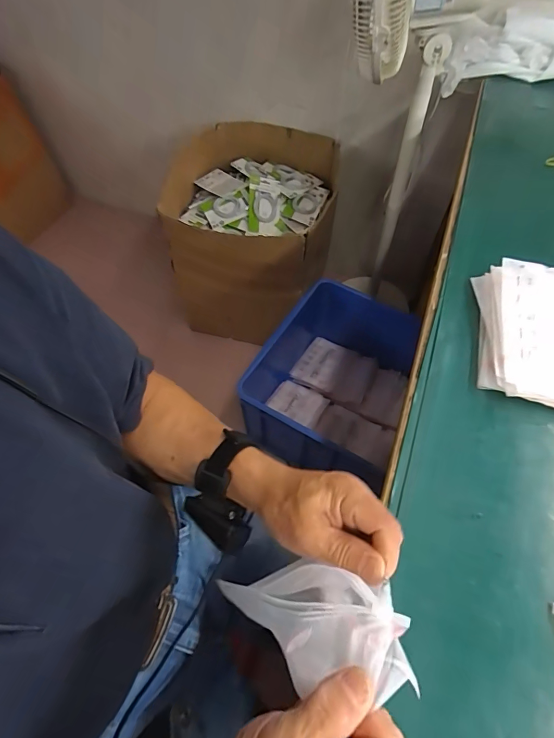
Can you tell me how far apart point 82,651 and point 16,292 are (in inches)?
10.02

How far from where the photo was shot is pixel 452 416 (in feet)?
1.44

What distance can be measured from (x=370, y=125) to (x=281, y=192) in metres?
0.35

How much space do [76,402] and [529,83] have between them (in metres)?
1.14

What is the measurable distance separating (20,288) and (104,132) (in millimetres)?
1672

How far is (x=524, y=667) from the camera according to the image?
310 millimetres

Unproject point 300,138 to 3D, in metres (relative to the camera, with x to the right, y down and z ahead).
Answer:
(0.078, -0.754, 1.296)

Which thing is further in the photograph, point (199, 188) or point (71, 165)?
point (71, 165)

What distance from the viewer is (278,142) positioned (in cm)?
133.6

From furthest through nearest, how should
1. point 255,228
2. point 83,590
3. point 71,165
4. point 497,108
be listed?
point 71,165 → point 255,228 → point 497,108 → point 83,590

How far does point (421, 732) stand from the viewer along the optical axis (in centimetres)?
29.2

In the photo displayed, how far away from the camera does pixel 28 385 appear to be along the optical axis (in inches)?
9.53

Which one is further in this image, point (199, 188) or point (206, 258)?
point (199, 188)

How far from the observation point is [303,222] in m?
1.25

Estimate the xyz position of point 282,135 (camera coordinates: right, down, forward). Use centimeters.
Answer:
(1.8, -78.1, 132.1)

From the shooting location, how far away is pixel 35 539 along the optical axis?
238 mm

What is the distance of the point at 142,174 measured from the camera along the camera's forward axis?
1.66 meters

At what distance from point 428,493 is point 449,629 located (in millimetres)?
115

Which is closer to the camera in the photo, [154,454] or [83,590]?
[83,590]

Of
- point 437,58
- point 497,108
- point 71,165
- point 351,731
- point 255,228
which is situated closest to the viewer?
point 351,731

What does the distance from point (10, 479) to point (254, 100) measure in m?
1.62

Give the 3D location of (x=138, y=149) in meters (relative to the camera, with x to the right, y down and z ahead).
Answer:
(-0.551, -0.874, 1.577)

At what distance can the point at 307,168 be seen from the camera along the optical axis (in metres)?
1.34
